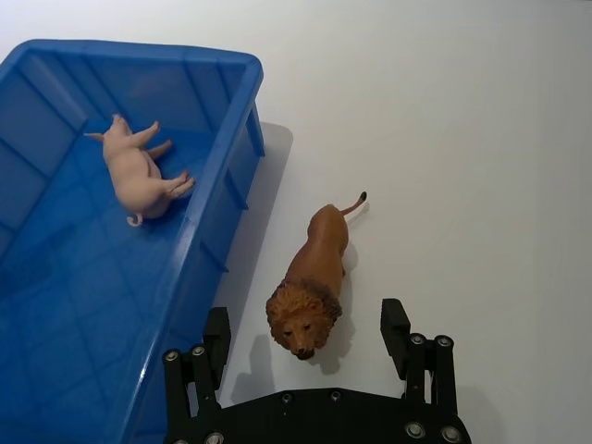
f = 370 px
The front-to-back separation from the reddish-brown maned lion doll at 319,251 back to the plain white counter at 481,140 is 0.084 m.
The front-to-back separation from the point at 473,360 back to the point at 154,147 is 0.085 m.
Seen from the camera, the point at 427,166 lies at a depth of 0.260 m.
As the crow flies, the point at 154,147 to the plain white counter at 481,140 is 0.248 m.
